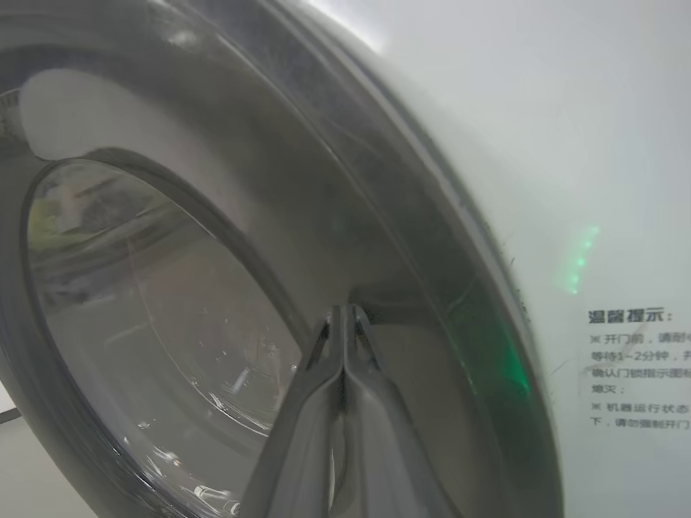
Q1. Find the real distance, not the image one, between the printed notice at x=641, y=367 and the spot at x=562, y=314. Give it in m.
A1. 0.024

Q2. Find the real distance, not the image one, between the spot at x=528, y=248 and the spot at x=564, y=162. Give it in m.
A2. 0.023

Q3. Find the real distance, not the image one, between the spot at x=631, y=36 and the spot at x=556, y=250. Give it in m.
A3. 0.051

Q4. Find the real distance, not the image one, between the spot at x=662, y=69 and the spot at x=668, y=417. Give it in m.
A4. 0.088

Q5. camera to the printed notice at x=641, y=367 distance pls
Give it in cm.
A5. 9.4

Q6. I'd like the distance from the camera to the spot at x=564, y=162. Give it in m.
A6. 0.089

